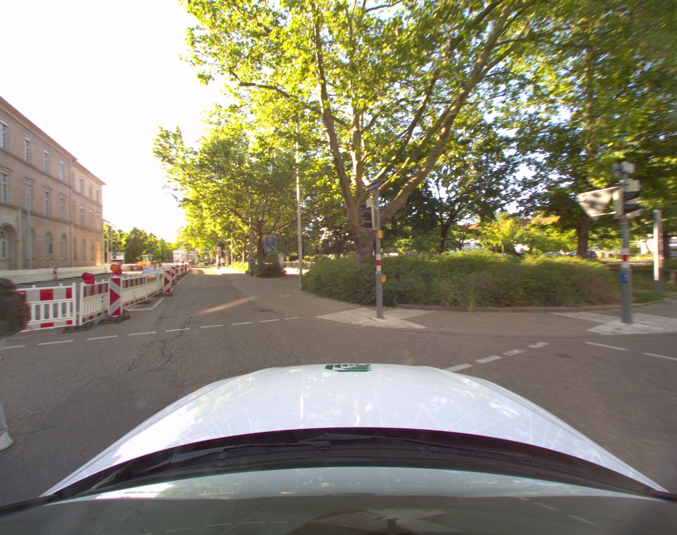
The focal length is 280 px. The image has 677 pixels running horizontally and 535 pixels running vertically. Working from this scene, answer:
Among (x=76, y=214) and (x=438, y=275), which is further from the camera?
(x=76, y=214)

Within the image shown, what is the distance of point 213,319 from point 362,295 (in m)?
4.46

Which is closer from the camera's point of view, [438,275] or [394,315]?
[394,315]

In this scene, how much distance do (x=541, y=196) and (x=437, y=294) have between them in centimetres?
1074

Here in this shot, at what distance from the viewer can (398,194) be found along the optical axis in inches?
387

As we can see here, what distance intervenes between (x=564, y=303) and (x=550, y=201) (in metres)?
8.52

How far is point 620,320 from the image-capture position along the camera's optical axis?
6.20 metres

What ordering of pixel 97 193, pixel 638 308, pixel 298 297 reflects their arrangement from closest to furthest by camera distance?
pixel 638 308, pixel 298 297, pixel 97 193

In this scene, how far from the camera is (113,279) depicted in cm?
767

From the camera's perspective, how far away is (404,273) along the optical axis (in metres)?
9.42

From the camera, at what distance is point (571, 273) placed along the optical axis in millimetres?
7890

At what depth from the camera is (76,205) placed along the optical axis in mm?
35117

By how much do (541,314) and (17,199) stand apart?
1414 inches

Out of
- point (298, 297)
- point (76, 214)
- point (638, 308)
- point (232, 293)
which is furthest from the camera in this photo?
point (76, 214)

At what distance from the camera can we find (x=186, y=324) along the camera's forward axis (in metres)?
7.33

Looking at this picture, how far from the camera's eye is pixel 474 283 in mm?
7872

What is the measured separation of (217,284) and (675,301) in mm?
20877

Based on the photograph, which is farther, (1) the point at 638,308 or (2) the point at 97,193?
(2) the point at 97,193

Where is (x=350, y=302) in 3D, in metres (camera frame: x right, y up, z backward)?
(0.40, -1.15, -9.55)

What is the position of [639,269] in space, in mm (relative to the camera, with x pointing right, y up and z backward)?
(12130, -72, -10991)

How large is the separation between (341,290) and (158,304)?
6856mm

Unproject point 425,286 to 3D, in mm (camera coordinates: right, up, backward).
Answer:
(2622, -551, -8378)

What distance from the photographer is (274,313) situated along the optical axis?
8.69 metres
